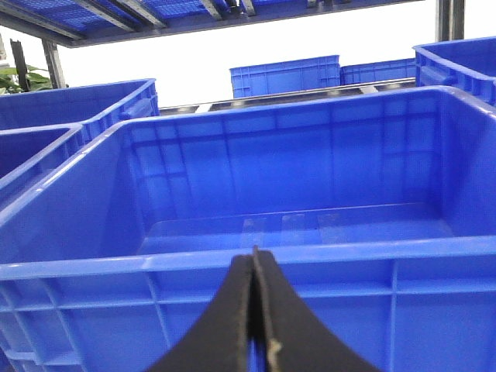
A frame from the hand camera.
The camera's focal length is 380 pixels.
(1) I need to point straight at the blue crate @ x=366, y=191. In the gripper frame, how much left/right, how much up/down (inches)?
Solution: Right 6.3 inches, down 5.0 inches.
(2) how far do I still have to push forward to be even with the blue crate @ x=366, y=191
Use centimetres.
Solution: Around 37.3 centimetres.
